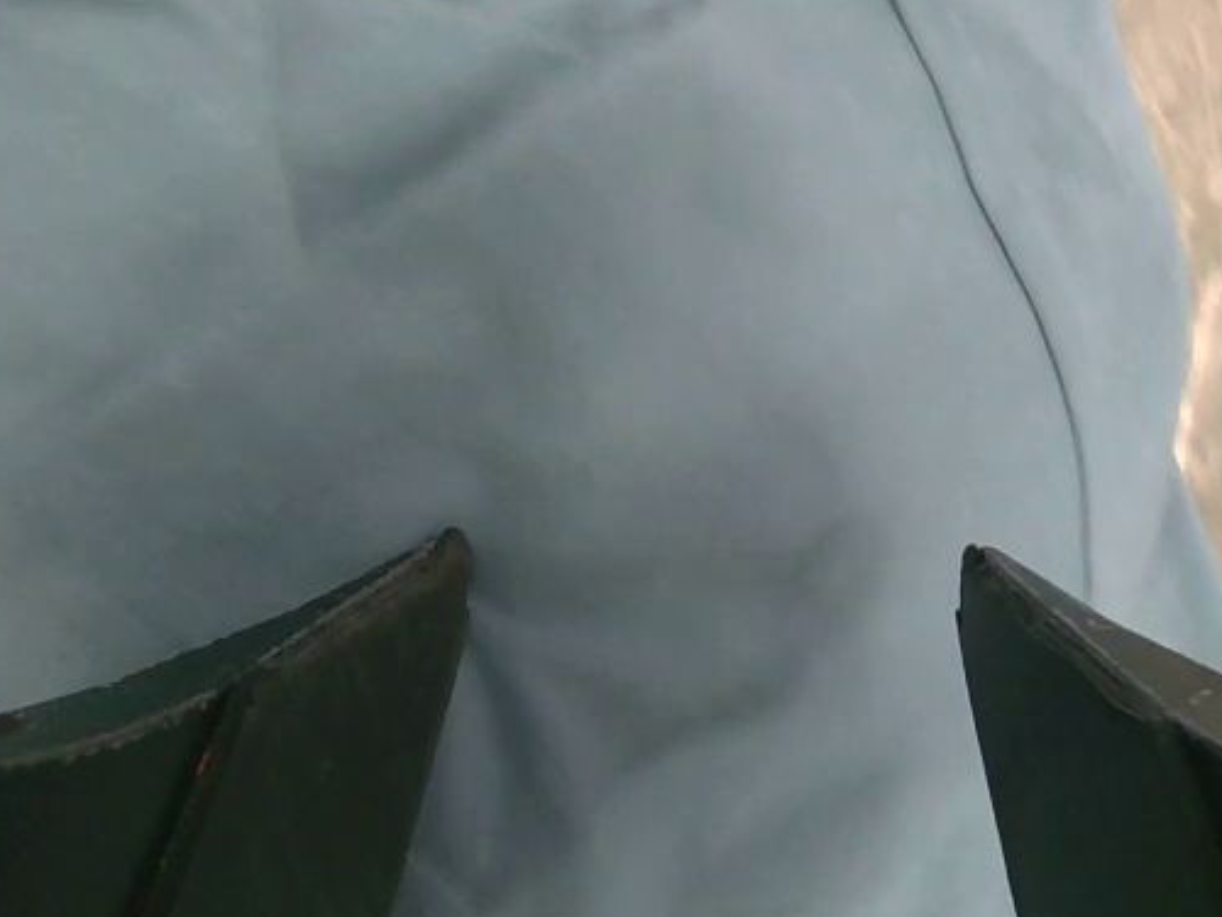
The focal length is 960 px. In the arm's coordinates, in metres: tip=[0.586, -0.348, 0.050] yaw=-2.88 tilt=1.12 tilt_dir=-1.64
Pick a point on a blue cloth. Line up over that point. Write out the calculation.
Blue cloth: at (709, 253)
Going straight down, the gripper lands at: (627, 564)
Offset right in the picture ≈ 0.014 m
Offset up in the picture ≈ 0.060 m
Picture right, in the arm's axes = (cos(yaw), sin(yaw)) = (cos(-2.88), sin(-2.88)) = (-0.966, -0.259)
Picture up, in the arm's axes = (-sin(yaw), cos(yaw)) = (0.259, -0.966)
Move = offset right × picture right + offset up × picture up = 0.014 × (-0.966, -0.259) + 0.060 × (0.259, -0.966) = (0.002, -0.062) m
Goal = tip + move = (0.586, -0.348) + (0.002, -0.062) = (0.588, -0.410) m
Distance to move = √(0.002² + (-0.062)²) = 0.062 m
Lined up to begin with (within 0.02 m)? 0.062 ≥ 0.02, so no
